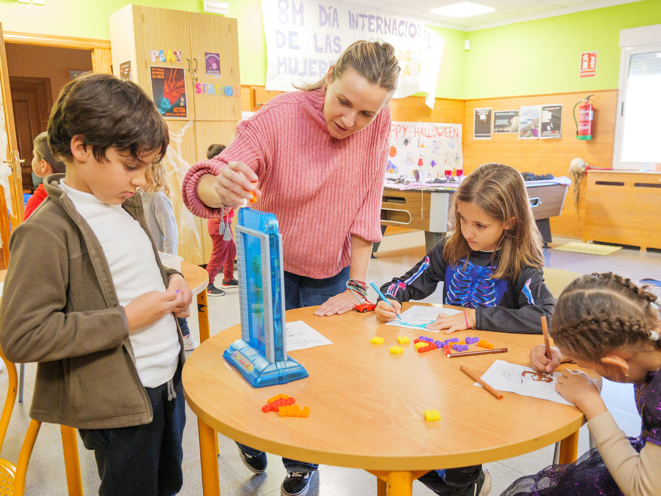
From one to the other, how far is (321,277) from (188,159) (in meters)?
3.16

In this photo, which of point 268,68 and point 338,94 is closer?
point 338,94

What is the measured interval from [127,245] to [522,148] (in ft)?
21.3

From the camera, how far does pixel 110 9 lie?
4289 mm

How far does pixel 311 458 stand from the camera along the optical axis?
775 mm

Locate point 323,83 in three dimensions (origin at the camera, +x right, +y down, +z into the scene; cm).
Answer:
(-2, -46, 144)

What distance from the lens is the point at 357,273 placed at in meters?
1.55

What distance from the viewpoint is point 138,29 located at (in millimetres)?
3963

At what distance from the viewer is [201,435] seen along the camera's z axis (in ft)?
3.22

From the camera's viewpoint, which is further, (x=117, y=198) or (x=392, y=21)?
(x=392, y=21)

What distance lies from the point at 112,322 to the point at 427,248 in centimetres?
375

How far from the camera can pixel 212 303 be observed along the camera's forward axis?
3.67 m

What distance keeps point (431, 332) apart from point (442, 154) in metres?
6.06

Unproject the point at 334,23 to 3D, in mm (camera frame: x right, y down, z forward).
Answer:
(47, -2441, 5630)

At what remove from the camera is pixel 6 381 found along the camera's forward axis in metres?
2.48

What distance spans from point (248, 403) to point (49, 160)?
225 cm

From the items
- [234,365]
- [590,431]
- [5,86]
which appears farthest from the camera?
[5,86]

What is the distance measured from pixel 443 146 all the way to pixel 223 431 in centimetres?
660

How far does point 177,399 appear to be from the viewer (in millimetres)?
1141

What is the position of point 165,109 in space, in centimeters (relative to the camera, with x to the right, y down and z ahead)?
(-132, -111, 416)

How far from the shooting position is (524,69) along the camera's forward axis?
6565 mm

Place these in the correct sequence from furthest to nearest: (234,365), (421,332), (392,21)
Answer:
(392,21) > (421,332) > (234,365)

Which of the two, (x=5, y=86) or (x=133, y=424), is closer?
(x=133, y=424)
